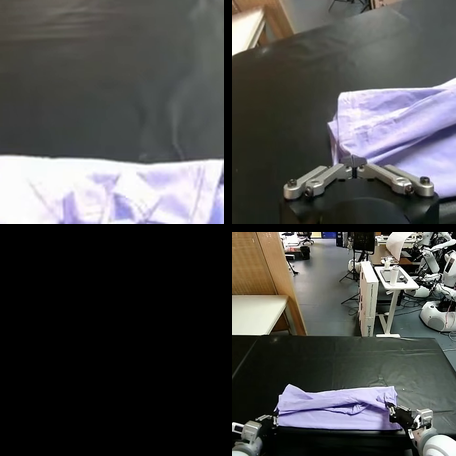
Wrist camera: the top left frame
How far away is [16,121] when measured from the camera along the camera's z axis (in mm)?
397

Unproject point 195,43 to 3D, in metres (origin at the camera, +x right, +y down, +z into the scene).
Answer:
(0.086, -0.070, 0.460)

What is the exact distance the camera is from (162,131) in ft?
1.19

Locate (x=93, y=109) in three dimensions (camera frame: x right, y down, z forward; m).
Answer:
(-0.018, -0.002, 0.397)

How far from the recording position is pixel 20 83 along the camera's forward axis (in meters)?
0.45

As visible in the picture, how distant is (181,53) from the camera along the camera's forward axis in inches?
17.75

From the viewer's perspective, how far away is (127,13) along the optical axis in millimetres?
532

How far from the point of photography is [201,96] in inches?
15.49

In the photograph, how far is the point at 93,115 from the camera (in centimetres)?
39.0

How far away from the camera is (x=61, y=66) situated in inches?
18.17

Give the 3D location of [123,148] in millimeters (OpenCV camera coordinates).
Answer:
(9, 30, 352)

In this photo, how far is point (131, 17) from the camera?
525mm
